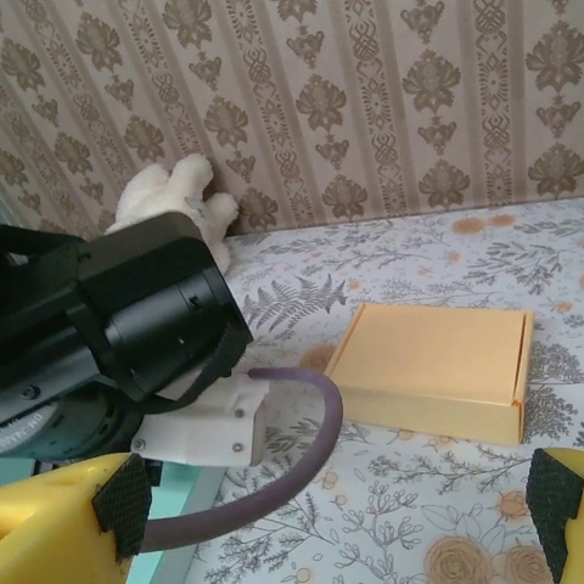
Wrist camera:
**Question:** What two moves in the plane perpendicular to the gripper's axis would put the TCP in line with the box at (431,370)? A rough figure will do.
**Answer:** right: 7 cm; down: 13 cm

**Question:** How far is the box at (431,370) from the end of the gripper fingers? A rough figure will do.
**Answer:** 28 cm

